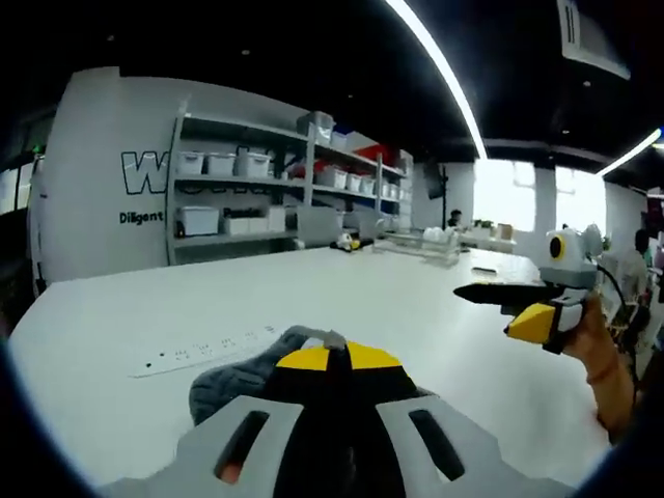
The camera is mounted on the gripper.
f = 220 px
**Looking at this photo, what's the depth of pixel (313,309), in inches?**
18.2in.

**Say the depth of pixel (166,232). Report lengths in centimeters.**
182.4cm.

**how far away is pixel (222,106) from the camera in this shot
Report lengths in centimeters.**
204.2cm.

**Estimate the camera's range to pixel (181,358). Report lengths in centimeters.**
23.5cm.

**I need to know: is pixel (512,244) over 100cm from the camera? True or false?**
True.

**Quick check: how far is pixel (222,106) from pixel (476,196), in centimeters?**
578.9cm.

